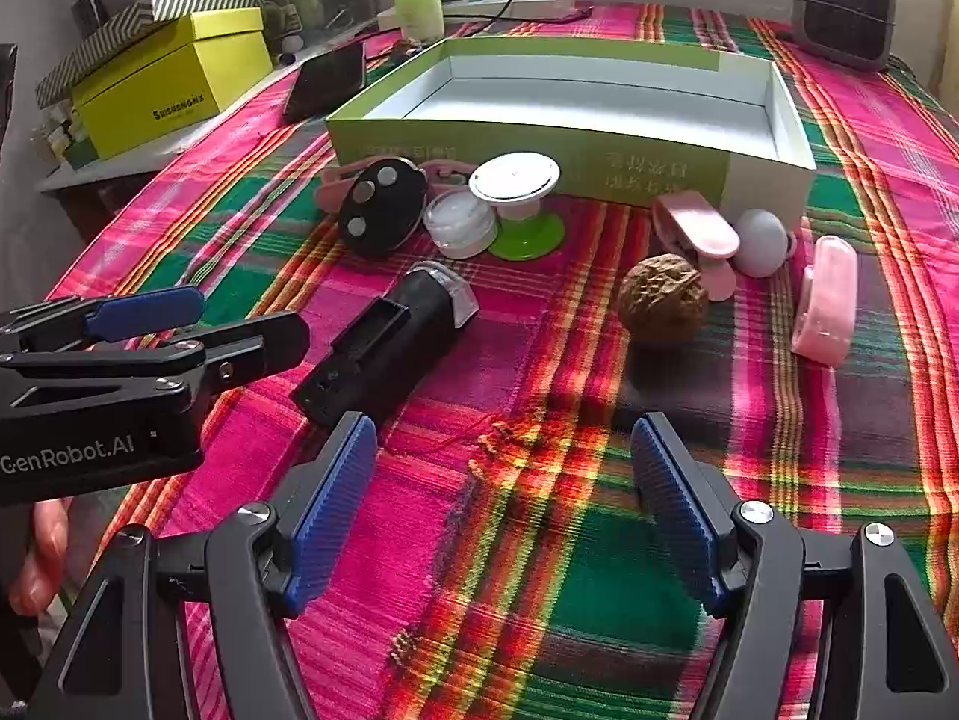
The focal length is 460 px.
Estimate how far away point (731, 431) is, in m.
0.120
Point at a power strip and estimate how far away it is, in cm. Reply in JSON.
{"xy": [533, 6], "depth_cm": 45.1}
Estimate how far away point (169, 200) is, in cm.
28.9
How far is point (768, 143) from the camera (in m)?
0.221
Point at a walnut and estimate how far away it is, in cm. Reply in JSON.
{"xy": [662, 296], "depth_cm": 13.1}
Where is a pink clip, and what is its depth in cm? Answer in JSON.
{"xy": [824, 326], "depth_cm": 11.8}
